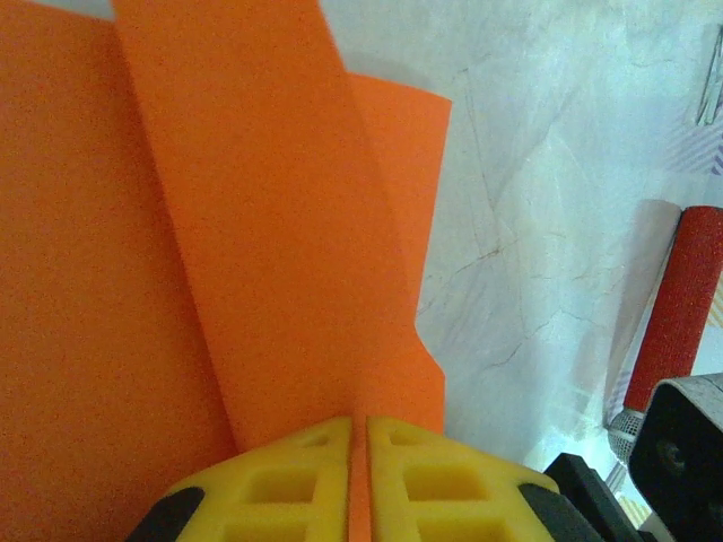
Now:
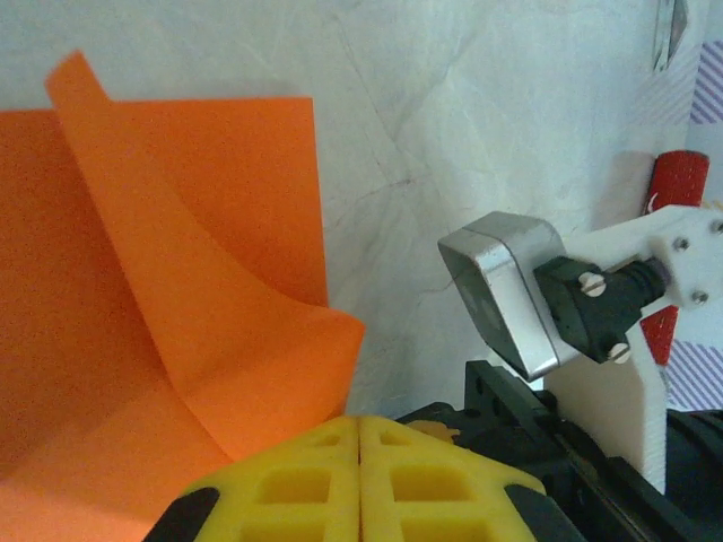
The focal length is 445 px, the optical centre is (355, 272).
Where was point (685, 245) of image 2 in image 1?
moved
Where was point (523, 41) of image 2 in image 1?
[611, 95]
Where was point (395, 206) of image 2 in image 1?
[482, 279]
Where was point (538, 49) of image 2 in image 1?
[621, 104]
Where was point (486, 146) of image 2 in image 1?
[564, 208]
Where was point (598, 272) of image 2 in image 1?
moved
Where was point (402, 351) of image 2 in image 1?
[461, 432]
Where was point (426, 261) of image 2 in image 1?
[497, 335]
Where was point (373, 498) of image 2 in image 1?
on the gripper
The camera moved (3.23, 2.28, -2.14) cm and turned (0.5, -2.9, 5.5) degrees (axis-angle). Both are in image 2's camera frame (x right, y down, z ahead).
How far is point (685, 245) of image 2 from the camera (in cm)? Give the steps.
In image 1: it moved, so can't triangulate
Depth ≈ 10.0 cm
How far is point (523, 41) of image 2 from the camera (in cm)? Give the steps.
In image 1: (611, 95)
Lens distortion: small
With the camera's turn undone = (611, 95) rotated by (-0.5, 2.9, -5.5) degrees = (622, 69)
Shift in x = 622 - 523 = 99 px
Pixels from centre = 622 - 355 = 267 px
Depth = (focal length × move right - pixels from centre × move ahead) / shift = (445 × 3.23 - 267 × (-2.14)) / 99 = (1437.35 - (-571.38)) / 99 = 2008.73 / 99 = 20.3 cm
